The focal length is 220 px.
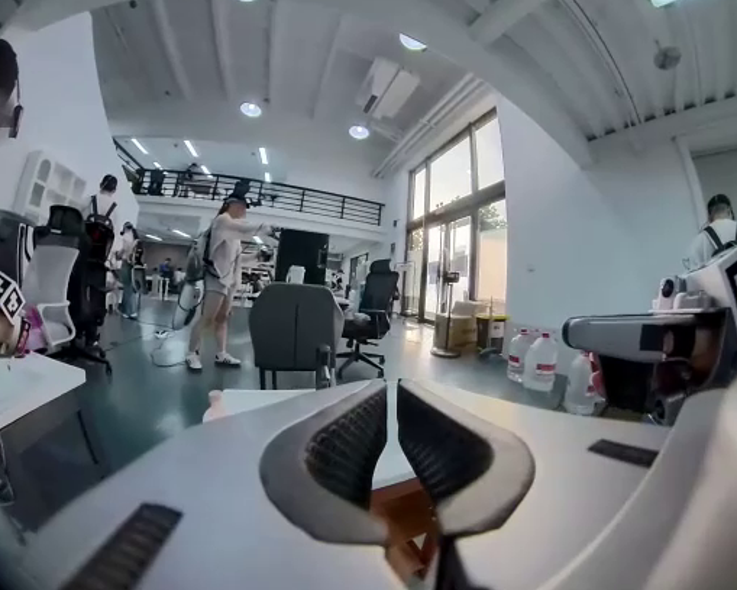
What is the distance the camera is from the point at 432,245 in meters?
4.910

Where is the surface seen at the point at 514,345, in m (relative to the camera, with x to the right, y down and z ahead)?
(1.434, 0.539, 1.911)

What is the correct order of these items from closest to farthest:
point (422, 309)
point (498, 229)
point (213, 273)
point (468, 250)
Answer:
point (213, 273) → point (498, 229) → point (468, 250) → point (422, 309)

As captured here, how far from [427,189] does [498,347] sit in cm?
427.1

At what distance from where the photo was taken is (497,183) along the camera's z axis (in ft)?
10.137

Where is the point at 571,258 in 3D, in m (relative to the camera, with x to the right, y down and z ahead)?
(2.305, -0.354, 1.897)

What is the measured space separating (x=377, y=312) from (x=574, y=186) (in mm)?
2715

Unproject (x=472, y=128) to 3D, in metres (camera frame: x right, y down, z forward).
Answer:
(2.195, -3.530, 3.572)

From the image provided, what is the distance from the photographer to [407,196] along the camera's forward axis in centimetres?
574.4

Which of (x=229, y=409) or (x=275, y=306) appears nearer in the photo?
(x=229, y=409)

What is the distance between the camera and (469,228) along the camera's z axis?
379.6 cm

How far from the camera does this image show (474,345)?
3.043 m

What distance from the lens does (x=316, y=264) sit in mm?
1700

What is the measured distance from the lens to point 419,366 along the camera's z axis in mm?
2377

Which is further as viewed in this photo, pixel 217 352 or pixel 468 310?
pixel 468 310

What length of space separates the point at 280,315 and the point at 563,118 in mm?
2677

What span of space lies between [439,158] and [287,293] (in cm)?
554.7

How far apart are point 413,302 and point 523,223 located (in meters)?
3.312

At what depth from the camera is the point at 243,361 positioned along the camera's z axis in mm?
2067

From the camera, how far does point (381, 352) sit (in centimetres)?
281.0

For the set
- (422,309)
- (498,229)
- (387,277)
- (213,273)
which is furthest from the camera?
(422,309)

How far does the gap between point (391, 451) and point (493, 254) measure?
3682 millimetres

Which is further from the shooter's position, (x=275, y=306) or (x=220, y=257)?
(x=220, y=257)
